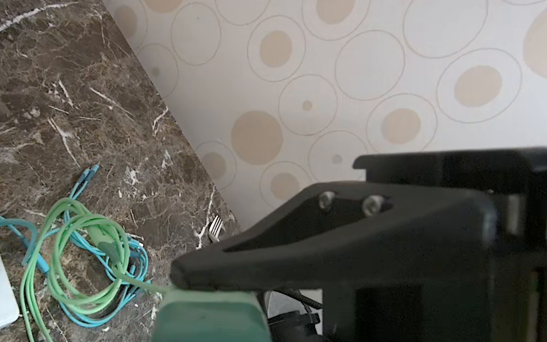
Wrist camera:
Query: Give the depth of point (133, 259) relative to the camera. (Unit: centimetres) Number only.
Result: 44.5
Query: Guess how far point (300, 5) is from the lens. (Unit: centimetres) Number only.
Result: 68.8
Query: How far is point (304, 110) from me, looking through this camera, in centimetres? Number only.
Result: 73.9
